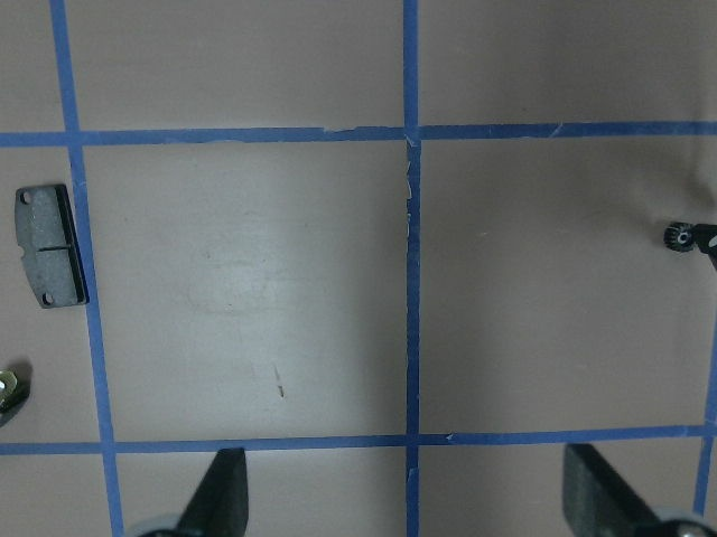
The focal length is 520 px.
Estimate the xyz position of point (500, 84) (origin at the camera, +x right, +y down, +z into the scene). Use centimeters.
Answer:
(9.8, -13.2, 36.9)

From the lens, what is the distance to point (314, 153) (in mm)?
375

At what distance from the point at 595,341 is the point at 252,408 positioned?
27.5cm

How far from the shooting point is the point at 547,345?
1.333 ft

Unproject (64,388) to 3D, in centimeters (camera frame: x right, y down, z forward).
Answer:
(-23.2, 9.2, 40.4)

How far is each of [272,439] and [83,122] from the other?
0.28m

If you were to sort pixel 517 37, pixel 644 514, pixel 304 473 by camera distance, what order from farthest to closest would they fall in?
pixel 304 473
pixel 517 37
pixel 644 514

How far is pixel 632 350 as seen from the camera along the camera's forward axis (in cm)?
40.8

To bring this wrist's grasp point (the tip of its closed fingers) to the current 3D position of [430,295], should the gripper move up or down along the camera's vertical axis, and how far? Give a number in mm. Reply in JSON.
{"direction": "up", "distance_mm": 38}

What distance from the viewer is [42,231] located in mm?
371

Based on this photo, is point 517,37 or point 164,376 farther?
point 164,376

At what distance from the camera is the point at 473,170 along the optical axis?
0.38 m

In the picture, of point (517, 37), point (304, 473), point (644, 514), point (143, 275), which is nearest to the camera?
point (644, 514)

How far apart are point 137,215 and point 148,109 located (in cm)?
7.6

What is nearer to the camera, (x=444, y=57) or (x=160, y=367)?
(x=444, y=57)

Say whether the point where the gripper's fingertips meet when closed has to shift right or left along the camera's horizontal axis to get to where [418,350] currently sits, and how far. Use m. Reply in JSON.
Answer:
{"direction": "right", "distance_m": 0.032}

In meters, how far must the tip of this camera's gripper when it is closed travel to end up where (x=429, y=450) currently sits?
0.28

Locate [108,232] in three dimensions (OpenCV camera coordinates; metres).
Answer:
(-0.186, -0.028, 0.382)

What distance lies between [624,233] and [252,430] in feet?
1.07

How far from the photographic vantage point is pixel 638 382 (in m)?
0.41

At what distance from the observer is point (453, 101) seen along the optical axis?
37.0cm

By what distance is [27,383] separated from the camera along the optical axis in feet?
1.32

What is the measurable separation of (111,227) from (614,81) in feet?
1.24

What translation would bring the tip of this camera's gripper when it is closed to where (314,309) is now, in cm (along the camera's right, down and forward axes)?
(-4.9, -2.8, 23.7)

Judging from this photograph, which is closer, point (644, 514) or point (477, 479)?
point (644, 514)

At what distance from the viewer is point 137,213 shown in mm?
380

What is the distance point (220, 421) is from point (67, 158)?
227mm
